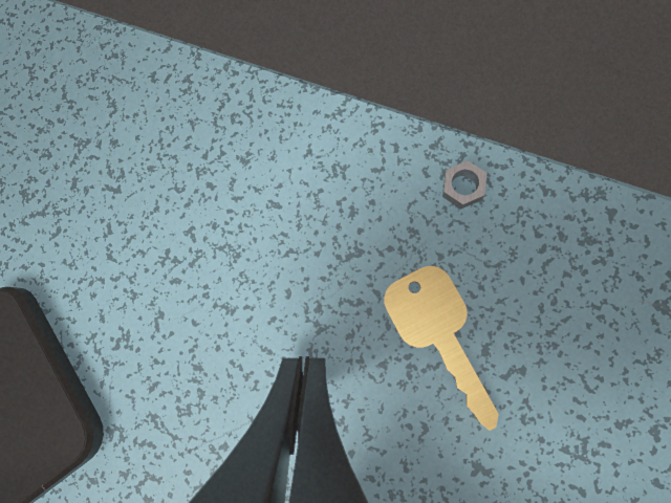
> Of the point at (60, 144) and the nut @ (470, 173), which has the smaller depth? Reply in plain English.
The nut @ (470, 173).
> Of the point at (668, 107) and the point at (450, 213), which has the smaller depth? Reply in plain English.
The point at (450, 213).
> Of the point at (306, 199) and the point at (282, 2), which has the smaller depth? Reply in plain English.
The point at (306, 199).
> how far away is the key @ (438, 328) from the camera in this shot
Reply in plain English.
Somewhere near 14.1 cm.
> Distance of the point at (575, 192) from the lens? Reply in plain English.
I'd say 14.3 cm.
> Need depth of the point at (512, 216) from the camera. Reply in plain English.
It's about 14.5 cm away.
